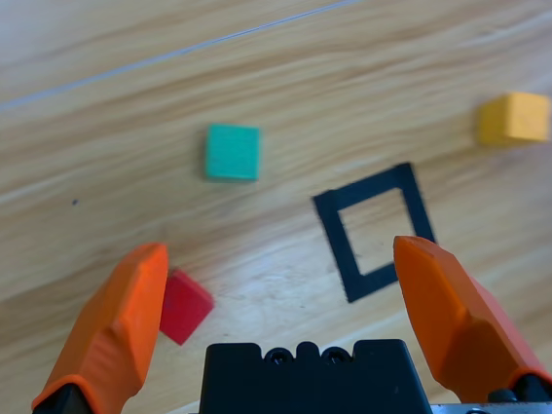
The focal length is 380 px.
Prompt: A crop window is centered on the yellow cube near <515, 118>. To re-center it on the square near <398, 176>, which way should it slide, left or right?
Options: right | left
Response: left

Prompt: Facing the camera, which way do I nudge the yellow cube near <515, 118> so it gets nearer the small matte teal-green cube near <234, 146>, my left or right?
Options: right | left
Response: right

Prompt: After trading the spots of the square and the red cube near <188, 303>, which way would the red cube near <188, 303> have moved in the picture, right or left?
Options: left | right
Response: right

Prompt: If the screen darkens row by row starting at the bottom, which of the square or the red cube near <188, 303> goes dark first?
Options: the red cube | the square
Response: the red cube

